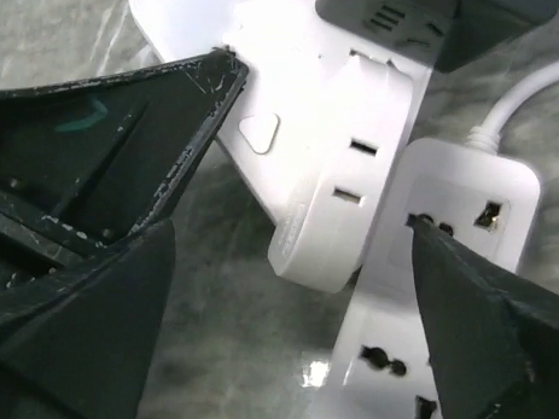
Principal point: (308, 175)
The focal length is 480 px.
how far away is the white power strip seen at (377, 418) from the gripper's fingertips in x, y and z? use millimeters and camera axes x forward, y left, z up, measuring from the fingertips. (11, -29, -64)
